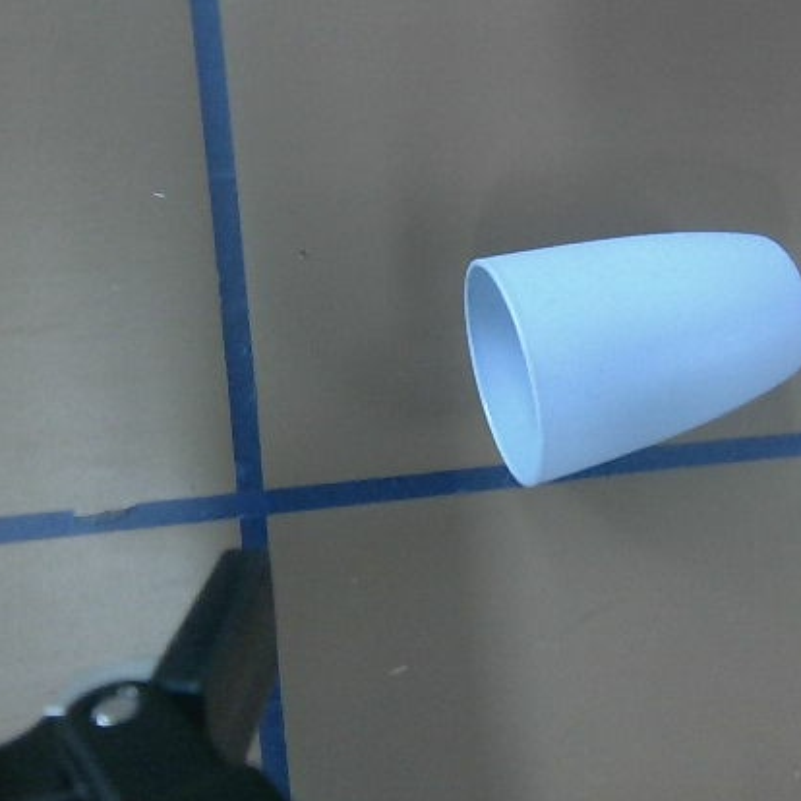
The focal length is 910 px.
Along the gripper's pointing direction, the cup at column 608, row 345 lies ahead of the fingertips by 5.0 in.
Compared with the fingertips, the cup at column 608, row 345 sits off to the side by 1.0 in to the right.
In the gripper's frame, the cup at column 608, row 345 sits relative to its pointing line, up or down, at 0.6 in up.
